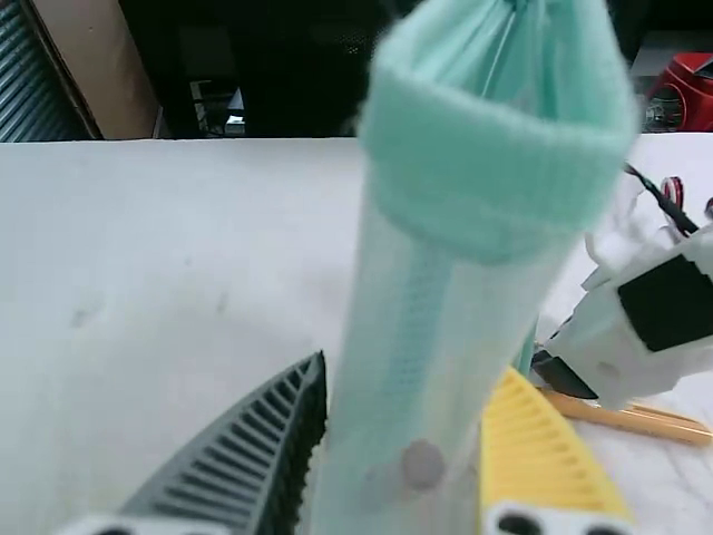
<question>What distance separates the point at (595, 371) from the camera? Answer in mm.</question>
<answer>The z-distance from the camera to the point at (595, 371) is 210 millimetres.</answer>
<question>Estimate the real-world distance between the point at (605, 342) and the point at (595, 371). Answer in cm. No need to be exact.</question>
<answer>Measured in 3D, the distance from the point at (605, 342) to the point at (595, 371) is 2 centimetres.</answer>
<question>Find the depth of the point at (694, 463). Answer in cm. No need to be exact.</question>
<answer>The camera sees the point at (694, 463) at a depth of 25 centimetres.</answer>
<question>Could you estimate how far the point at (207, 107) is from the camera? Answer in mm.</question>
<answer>From where the picture was taken, the point at (207, 107) is about 1558 millimetres away.</answer>
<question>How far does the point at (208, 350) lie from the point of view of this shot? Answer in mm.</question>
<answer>The estimated depth of the point at (208, 350) from the camera is 287 millimetres.</answer>
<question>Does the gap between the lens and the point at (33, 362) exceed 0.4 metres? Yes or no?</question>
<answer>No</answer>
